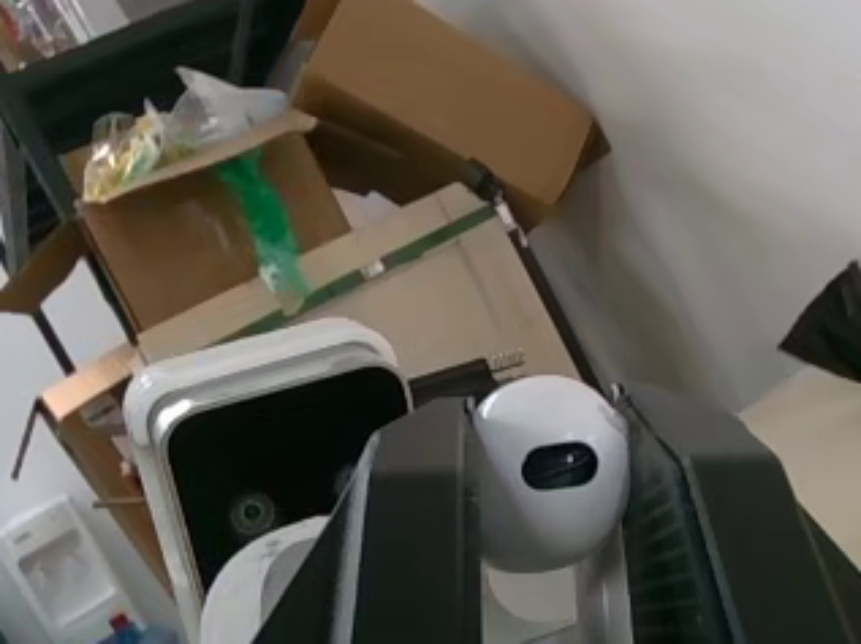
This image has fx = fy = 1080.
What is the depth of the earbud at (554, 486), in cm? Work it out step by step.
Actual size ≈ 1.8 cm
Opposite edges: (545, 375), (561, 567)
Size in pixels = sqrt((561 - 545)^2 + (567 - 375)^2) = 193 px
Depth = focal length * actual size / size in pixels = 1080 * 1.8 / 193 = 10.1 cm
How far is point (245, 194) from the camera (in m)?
1.066
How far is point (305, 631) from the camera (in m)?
0.067
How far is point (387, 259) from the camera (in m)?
1.108
